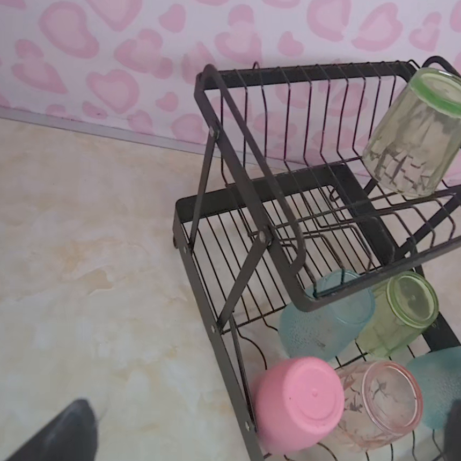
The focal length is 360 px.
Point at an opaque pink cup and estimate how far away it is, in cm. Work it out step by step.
Position in the image: (299, 393)
Endpoints: (254, 411), (343, 397)
Span in the image = √((343 - 254)² + (411 - 397)²) = 90 px
Actual span ≈ 8.3 cm
Depth = focal length × actual span / span in the image = 360 × 8.3 / 90 = 33.2 cm
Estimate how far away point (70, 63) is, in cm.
50.3
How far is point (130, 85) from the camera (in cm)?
53.4
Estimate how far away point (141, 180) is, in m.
0.53
